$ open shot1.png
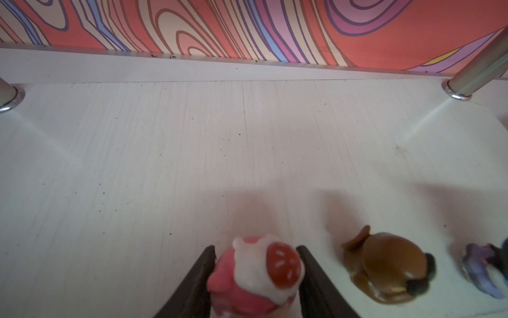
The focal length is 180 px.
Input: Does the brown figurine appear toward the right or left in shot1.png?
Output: Right
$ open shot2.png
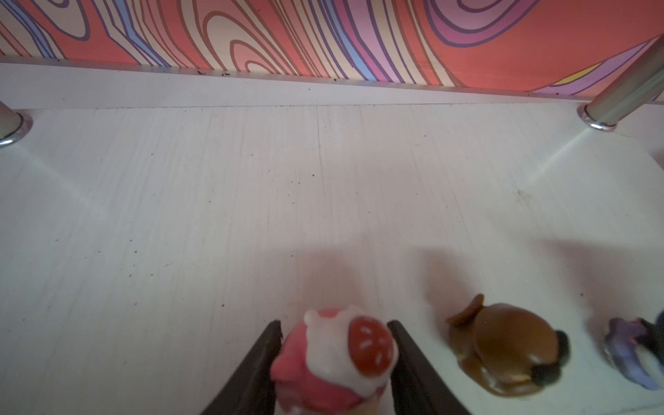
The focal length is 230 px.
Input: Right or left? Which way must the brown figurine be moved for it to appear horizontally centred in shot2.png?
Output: Left
